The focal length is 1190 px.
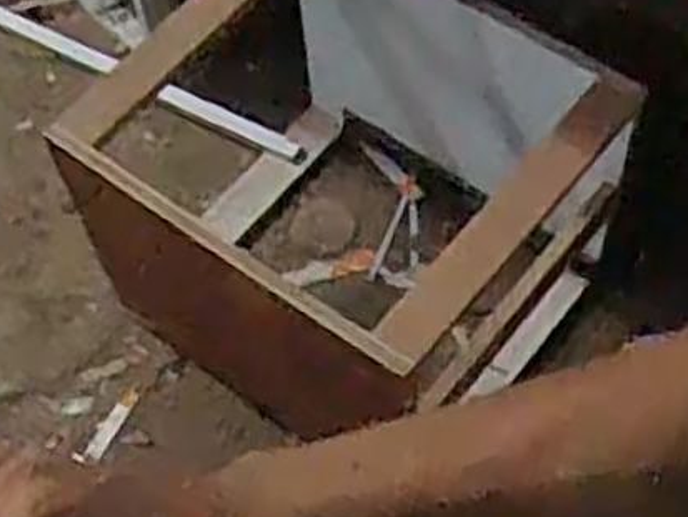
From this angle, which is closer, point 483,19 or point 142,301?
point 483,19

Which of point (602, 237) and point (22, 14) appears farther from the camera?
point (22, 14)

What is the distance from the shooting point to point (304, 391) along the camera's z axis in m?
1.388

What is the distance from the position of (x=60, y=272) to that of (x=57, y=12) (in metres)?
0.460

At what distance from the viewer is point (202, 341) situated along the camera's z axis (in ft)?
4.706

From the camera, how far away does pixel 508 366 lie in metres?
1.386

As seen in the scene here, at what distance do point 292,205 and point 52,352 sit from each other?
0.354 m

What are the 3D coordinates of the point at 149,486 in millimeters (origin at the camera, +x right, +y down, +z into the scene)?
(-222, 259, 1354)

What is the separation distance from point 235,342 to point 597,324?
1.458 feet

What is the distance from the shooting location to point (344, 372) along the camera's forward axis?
1346 millimetres

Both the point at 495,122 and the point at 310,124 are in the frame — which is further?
the point at 310,124

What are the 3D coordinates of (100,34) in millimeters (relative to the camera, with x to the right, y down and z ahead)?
(-353, -325, 1753)

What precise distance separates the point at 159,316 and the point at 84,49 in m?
0.492

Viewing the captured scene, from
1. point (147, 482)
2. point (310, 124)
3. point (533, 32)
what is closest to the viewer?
point (533, 32)

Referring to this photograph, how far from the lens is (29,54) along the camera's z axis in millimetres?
1745

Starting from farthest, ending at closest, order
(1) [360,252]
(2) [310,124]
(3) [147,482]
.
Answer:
(2) [310,124] > (1) [360,252] > (3) [147,482]

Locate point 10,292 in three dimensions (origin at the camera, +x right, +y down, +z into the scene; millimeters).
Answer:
(-421, 44, 1513)

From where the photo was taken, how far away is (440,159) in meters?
1.536

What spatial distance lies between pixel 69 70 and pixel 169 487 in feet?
2.216

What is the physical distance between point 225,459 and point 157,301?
20.4 cm

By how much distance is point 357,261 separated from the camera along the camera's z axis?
1.519 meters

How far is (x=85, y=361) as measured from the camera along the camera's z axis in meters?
1.484

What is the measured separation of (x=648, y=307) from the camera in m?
1.453
